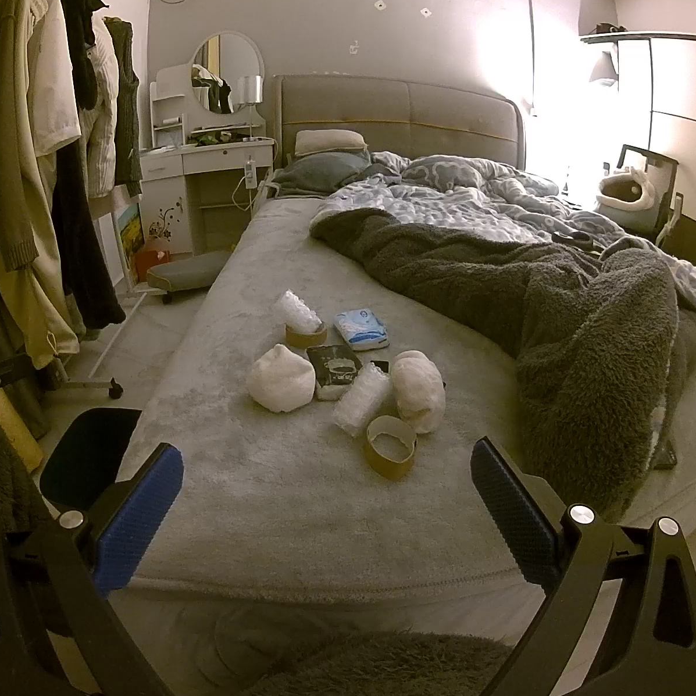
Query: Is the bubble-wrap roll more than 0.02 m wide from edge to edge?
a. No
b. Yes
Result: b
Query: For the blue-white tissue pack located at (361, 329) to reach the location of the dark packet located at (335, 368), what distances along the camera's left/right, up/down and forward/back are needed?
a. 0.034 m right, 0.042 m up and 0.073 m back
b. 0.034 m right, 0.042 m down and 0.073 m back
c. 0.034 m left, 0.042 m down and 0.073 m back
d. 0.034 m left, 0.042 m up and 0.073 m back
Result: c
